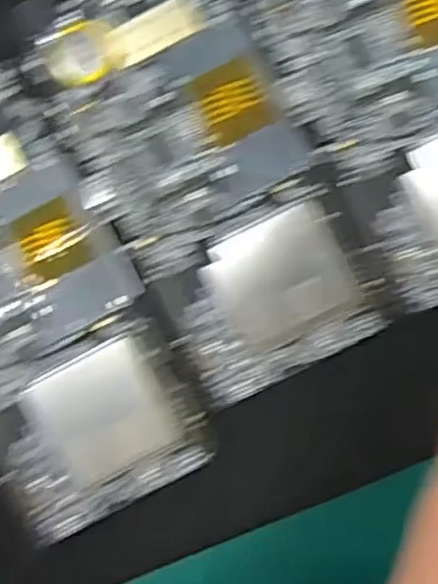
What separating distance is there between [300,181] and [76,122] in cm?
8.0

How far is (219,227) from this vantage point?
9.12 inches

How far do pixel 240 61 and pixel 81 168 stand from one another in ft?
0.217

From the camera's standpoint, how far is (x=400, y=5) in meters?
0.213

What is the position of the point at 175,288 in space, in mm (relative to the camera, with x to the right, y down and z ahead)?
(-15, -2, 234)

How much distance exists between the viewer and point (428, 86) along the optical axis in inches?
8.56

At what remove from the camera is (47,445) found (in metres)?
0.243

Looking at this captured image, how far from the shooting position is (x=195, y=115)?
8.90 inches

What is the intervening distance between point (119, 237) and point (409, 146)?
105mm

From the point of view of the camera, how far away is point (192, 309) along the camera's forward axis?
0.235m

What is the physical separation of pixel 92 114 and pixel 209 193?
0.049 metres

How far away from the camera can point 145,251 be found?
0.234m

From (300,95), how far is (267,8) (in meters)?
0.032

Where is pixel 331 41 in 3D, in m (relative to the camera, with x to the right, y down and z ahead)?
(0.038, -0.085, 0.219)

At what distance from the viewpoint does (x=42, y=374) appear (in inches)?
9.46

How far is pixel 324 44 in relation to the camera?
22.0 cm

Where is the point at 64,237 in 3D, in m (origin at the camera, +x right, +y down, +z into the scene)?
(-0.054, -0.019, 0.237)

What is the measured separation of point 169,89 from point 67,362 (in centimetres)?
10.0
